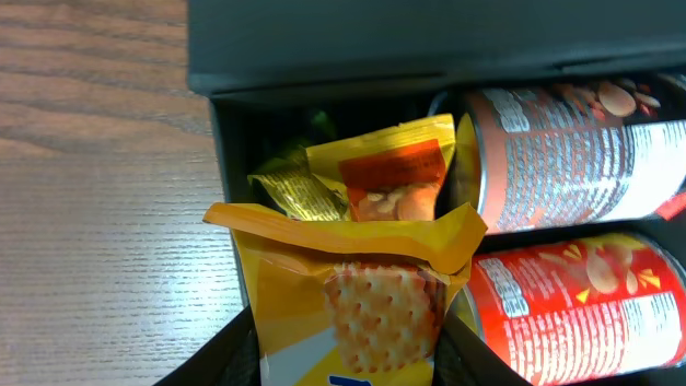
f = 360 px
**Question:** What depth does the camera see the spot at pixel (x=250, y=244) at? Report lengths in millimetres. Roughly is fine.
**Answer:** 77

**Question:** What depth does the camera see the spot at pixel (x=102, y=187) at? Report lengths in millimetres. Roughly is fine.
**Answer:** 183

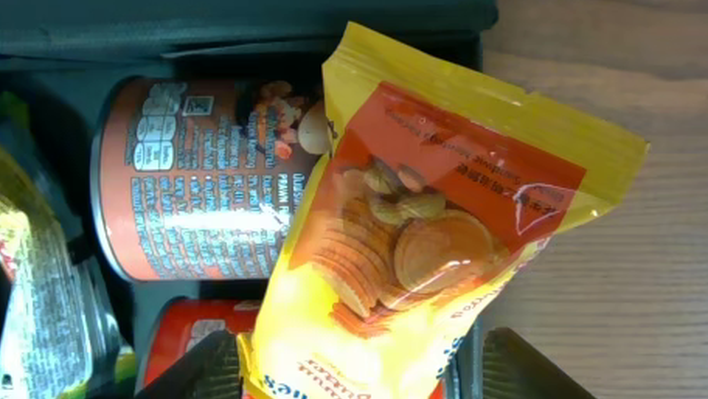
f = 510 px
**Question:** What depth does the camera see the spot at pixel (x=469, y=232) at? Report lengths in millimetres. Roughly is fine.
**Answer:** 101

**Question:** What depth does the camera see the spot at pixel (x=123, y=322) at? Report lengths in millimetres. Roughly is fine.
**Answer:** 221

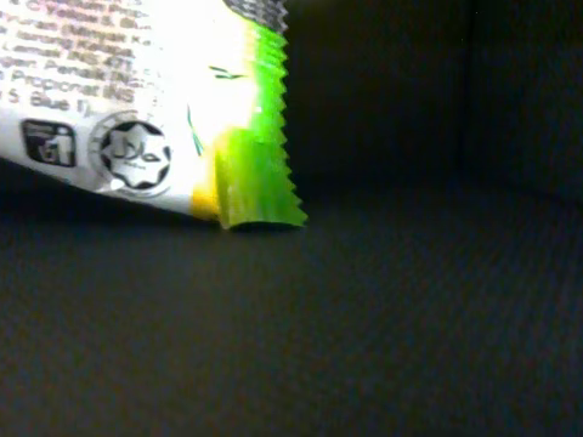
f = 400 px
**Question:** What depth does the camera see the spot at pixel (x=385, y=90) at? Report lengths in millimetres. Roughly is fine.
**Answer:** 81

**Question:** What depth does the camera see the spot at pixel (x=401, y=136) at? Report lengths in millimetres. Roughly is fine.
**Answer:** 84

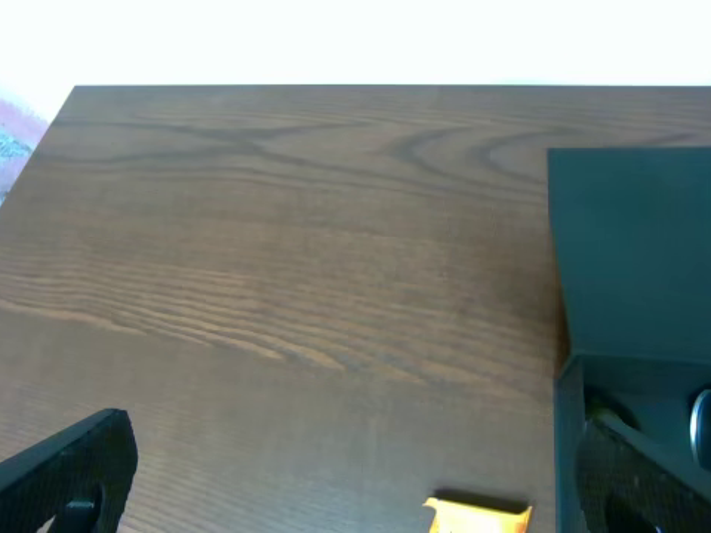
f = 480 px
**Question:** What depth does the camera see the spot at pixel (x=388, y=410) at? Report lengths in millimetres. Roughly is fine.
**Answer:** 413

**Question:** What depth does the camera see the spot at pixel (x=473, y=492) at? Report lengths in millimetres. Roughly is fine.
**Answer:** 372

